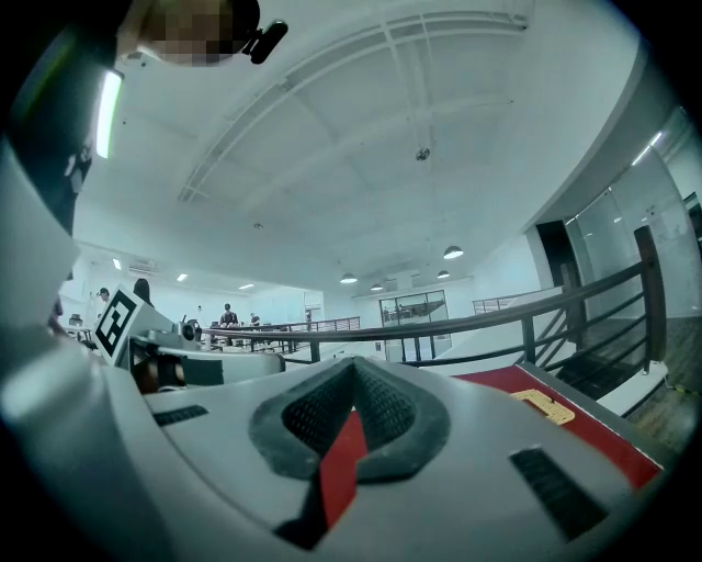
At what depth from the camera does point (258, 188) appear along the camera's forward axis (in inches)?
112.53

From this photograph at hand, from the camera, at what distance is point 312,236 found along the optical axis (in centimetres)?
509.0

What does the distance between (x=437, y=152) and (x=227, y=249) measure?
15.960ft

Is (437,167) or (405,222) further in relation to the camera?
(405,222)

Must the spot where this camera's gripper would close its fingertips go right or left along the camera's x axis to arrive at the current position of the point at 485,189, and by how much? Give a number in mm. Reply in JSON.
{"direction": "right", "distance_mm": 3120}

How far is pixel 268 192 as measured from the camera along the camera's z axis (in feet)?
9.977

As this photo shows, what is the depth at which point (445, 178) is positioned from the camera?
3038 mm

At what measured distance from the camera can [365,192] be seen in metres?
3.458

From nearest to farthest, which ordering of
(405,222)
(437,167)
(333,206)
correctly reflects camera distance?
(437,167) < (333,206) < (405,222)

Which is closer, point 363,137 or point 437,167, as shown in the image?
point 363,137

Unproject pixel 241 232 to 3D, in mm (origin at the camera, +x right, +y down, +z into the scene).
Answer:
(-2705, -1093, 3551)

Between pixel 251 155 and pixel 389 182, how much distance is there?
106.37 inches

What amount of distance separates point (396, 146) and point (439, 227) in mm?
3415

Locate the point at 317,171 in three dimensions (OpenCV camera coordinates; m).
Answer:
(-0.641, -1.968, 2.760)

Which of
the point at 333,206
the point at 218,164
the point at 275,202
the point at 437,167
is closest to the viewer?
the point at 218,164

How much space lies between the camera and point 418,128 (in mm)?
1992

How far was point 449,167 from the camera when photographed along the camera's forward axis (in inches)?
107.44

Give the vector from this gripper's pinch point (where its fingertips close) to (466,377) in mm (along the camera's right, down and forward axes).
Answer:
(571, 441, 530)

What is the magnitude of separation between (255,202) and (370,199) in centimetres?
266.5

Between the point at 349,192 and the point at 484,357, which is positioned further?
the point at 349,192

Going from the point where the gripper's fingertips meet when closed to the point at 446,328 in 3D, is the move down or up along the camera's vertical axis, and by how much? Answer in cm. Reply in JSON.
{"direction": "down", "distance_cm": 23.9}

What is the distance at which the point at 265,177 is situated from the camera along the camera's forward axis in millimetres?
2640

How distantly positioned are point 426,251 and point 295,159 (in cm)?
552.9

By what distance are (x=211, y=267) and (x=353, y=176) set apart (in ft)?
11.883

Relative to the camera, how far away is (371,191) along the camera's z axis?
11.281 ft

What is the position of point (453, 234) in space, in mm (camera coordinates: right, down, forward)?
(3642, -1508, 5251)

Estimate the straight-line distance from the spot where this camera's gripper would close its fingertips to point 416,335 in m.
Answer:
0.934
